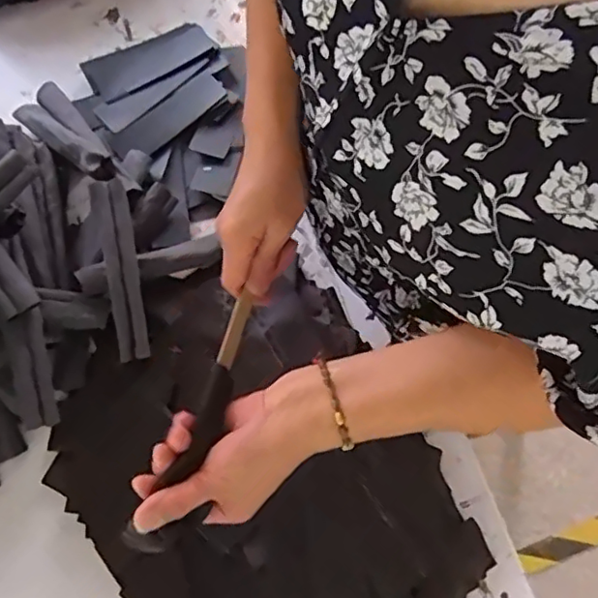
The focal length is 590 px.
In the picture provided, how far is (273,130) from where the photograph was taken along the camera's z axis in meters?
0.45

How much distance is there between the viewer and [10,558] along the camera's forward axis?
0.59 meters

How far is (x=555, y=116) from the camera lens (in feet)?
0.75

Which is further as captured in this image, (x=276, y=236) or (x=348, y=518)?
(x=348, y=518)

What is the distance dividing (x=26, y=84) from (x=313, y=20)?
1.834 ft

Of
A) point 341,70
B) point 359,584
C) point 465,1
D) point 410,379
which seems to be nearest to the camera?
point 465,1

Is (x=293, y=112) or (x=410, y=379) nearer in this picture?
(x=410, y=379)

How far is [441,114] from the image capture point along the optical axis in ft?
0.88

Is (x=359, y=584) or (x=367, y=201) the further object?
(x=359, y=584)

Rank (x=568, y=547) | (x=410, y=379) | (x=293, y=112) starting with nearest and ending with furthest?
(x=410, y=379), (x=293, y=112), (x=568, y=547)

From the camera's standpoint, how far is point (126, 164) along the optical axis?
0.69 metres

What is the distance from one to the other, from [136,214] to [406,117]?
43.6 cm

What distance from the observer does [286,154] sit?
45.0 centimetres

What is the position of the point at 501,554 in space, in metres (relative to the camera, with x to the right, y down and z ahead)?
(0.208, 0.263, 0.609)

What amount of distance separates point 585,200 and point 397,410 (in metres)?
0.21

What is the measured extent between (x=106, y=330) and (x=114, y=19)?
42.9cm

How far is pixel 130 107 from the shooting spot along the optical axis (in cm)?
72.8

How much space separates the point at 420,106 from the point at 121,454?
474 millimetres

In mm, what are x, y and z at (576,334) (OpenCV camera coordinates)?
(129, 16, 276)

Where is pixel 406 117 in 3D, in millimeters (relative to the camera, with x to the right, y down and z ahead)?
(52, -87, 284)

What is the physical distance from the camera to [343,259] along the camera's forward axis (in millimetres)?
492

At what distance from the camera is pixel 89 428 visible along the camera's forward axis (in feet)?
2.02
